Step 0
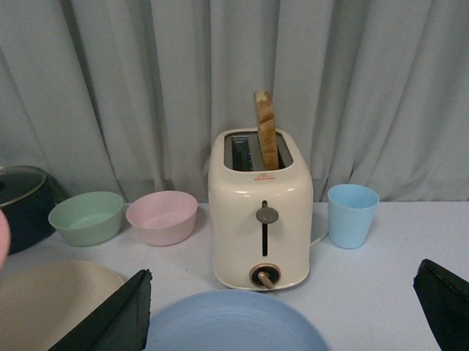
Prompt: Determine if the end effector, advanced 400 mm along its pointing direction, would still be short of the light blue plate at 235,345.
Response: no

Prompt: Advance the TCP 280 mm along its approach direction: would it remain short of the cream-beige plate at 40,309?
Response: no

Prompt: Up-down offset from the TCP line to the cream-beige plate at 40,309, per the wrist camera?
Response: down: 262 mm

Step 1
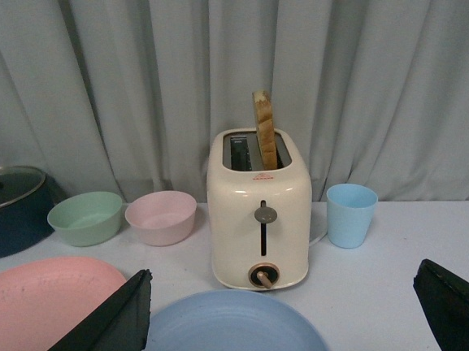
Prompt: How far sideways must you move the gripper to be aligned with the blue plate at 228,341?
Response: left: 27 mm

